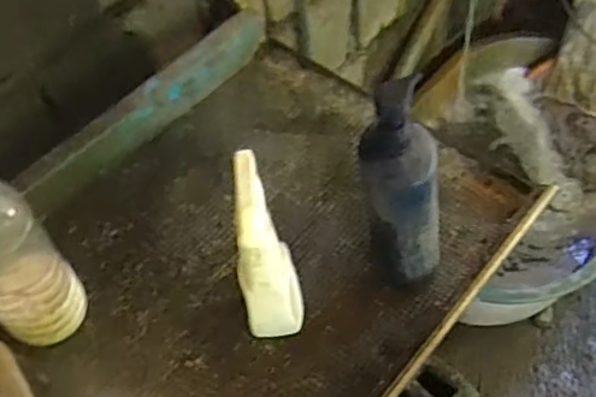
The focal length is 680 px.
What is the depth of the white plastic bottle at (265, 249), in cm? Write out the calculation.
Opposite edges: (238, 150), (282, 336)
Actual size ~ 19.6 cm
Size in the image = sqrt((282 - 238)**2 + (336 - 150)**2) = 191 px
Distance from the camera = focal length * actual size / size in the image = 680 * 19.6 / 191 = 69.8 cm
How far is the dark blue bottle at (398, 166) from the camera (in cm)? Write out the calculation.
Opposite edges: (384, 81), (421, 281)
Actual size ~ 21.1 cm
Size in the image = sqrt((421 - 384)**2 + (281 - 81)**2) = 203 px
Distance from the camera = focal length * actual size / size in the image = 680 * 21.1 / 203 = 70.7 cm
